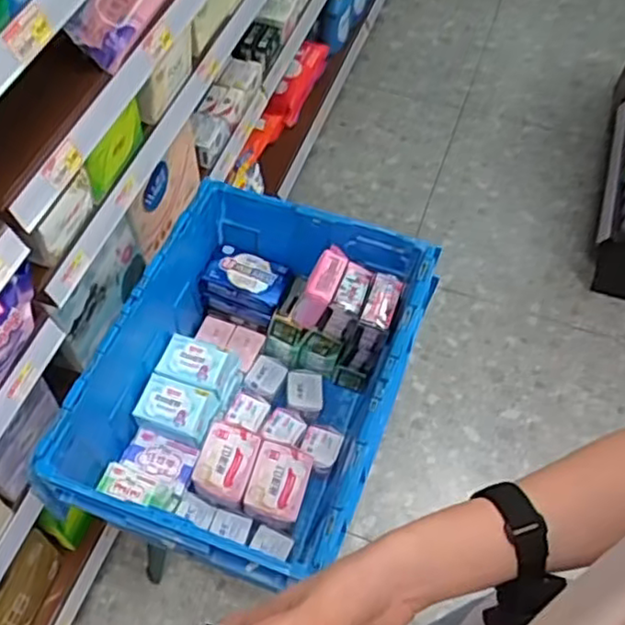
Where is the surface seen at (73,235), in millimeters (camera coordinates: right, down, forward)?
(-356, -113, 1000)

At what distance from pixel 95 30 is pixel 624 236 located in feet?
4.64

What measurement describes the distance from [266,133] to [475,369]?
0.85 metres

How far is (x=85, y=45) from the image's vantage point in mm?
970

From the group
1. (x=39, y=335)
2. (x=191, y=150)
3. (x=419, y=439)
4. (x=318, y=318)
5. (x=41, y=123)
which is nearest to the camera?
(x=41, y=123)

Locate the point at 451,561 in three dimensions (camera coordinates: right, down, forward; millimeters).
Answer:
(90, 162, 440)

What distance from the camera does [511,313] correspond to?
1.93 meters

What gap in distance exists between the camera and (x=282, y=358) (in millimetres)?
1267

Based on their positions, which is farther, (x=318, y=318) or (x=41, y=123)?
(x=318, y=318)

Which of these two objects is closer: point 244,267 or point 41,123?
point 41,123

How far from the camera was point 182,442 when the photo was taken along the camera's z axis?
1085mm

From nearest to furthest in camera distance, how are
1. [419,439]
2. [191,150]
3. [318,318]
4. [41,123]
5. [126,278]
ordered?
[41,123], [318,318], [126,278], [191,150], [419,439]

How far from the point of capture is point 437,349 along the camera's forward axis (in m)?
1.85

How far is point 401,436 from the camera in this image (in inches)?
67.71

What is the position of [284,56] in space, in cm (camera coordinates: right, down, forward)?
(-7.5, -61.4, 172.7)

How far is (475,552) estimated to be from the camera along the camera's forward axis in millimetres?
445

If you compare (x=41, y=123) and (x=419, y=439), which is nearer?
(x=41, y=123)

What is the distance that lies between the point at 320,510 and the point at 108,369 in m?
0.43

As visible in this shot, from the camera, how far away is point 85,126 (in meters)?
0.95

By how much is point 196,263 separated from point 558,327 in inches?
44.35

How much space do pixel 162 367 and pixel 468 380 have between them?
0.96 m

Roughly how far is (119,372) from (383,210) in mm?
1233

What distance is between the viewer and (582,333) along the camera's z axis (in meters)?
1.91
